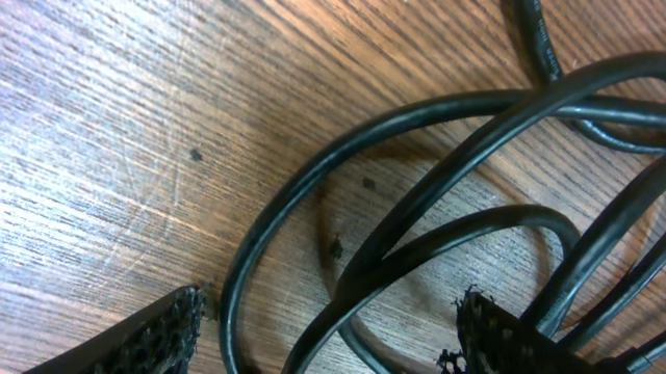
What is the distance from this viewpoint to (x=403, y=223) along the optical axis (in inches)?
3.20

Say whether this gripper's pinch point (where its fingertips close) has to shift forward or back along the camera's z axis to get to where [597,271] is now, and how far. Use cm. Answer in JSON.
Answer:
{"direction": "forward", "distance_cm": 3.1}

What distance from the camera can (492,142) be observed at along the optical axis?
76 millimetres

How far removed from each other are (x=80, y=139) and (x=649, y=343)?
224mm

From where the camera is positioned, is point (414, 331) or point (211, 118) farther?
point (414, 331)

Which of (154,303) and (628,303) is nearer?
(154,303)

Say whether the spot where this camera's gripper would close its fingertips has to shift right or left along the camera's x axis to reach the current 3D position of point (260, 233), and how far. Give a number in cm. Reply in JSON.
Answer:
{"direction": "left", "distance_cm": 1.9}

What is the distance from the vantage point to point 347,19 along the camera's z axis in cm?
8.2

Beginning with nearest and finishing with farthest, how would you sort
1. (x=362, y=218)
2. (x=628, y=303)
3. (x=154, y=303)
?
1. (x=154, y=303)
2. (x=362, y=218)
3. (x=628, y=303)

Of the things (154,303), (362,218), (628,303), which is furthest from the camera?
(628,303)

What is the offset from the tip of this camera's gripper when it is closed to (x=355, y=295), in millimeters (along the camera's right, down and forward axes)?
(6, -6, -9)

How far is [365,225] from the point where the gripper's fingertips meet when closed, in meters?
0.026

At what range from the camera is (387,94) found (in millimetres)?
89

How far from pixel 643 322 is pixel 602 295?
3.1cm

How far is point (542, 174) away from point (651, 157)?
4.2 cm

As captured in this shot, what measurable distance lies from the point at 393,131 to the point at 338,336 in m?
0.072

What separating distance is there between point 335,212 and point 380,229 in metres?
0.019

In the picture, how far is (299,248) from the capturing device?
100 millimetres

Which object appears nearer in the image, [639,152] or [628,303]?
[639,152]

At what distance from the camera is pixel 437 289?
0.115 meters

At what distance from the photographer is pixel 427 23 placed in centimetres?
8.5

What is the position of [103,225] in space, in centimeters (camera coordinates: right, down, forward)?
(-6.0, 1.0, 8.8)

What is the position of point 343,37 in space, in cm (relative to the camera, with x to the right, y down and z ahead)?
(0.2, -3.7, 8.3)

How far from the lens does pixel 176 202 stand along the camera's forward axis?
0.089 metres

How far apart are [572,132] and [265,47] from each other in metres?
0.095

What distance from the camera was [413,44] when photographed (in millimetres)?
86

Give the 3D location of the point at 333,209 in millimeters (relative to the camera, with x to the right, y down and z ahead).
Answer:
(0, 6, 98)
